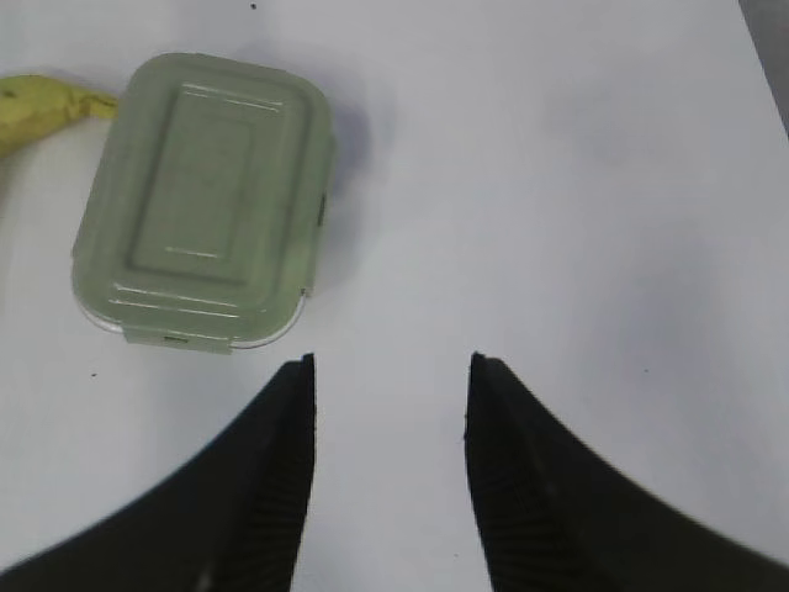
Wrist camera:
Left or right of the gripper: the lunch box at 202,197? Left
How far ahead of the fingertips, along the gripper's axis, is the lunch box at 202,197? 0.170 m
